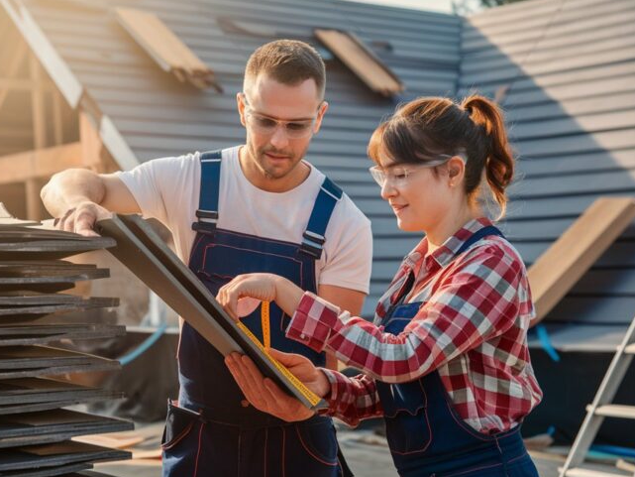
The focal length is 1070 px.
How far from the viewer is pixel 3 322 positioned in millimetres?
2158

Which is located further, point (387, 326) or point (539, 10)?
point (539, 10)

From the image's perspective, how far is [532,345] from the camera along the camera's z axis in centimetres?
782

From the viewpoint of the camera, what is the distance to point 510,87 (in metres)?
10.8

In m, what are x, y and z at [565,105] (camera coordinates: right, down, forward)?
(2.31, -1.24, 10.08)

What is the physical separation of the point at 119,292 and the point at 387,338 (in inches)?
325

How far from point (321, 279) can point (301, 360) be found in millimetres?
530

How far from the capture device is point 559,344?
7.69 meters

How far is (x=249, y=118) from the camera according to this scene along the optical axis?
9.71 ft

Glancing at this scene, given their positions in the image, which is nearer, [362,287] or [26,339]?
[26,339]

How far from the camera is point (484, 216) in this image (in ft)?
8.11

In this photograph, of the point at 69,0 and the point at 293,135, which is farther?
the point at 69,0

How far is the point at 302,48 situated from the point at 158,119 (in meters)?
6.25

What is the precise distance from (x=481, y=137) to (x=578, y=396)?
18.2 feet

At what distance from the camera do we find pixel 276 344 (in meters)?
2.96

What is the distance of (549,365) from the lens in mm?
7742

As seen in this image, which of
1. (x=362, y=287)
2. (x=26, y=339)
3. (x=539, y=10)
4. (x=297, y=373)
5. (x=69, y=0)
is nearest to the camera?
(x=26, y=339)

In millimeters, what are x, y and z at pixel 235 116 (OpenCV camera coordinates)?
(-731, -1083, 9520)

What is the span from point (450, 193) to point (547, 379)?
18.5 ft

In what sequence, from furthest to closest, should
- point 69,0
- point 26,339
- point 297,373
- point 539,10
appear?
point 539,10, point 69,0, point 297,373, point 26,339

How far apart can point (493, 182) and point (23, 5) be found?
26.3 feet

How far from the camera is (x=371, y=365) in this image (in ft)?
7.20

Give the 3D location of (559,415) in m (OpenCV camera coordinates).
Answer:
(1.74, 1.27, 7.74)
